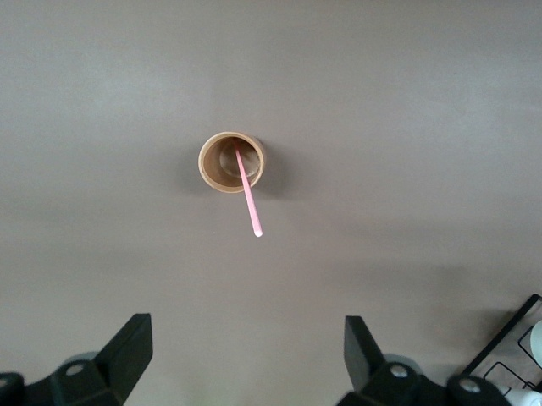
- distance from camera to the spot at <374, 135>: 53 cm.
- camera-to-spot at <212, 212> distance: 56 cm.
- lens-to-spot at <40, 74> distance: 52 cm.
